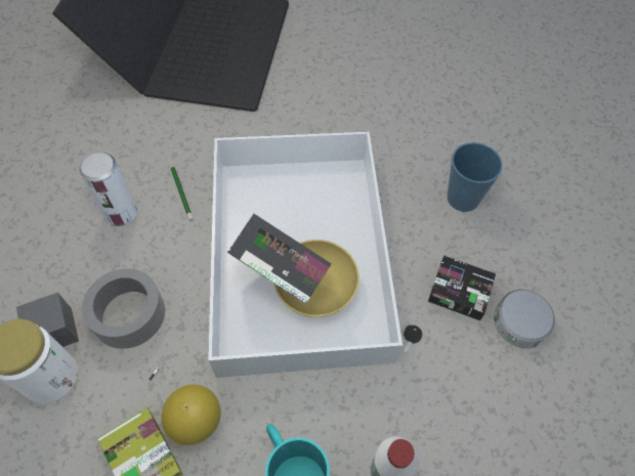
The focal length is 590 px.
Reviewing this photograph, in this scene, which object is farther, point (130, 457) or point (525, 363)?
point (525, 363)

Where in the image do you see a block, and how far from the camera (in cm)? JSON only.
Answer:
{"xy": [51, 317], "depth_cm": 83.7}

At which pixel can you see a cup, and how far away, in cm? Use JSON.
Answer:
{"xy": [473, 168], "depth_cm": 98.6}

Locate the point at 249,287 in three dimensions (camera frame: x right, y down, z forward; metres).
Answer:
(-0.105, 0.076, 0.921)

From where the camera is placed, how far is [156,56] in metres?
1.15

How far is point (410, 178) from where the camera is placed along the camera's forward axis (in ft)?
3.39

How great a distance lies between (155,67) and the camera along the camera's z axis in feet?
3.77

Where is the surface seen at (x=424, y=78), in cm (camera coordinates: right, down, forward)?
(21.6, -32.3, 116.1)

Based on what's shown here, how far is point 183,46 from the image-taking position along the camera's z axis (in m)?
1.18

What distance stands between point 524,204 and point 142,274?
0.64 metres

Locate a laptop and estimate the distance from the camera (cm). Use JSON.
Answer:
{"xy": [170, 24], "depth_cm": 120.1}

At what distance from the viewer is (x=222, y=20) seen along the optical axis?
47.96 inches

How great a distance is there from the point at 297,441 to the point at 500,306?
36.6 centimetres

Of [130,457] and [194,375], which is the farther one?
[194,375]

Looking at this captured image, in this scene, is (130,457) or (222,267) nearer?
(130,457)

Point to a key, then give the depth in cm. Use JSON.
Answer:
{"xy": [412, 335], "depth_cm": 88.3}

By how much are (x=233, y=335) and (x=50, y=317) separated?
25.1 cm

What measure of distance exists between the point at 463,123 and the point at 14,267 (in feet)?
2.66

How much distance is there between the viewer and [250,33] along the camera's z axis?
3.943ft

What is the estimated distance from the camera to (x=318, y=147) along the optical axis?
101.2 centimetres

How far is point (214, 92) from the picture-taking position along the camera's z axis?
1.12 meters
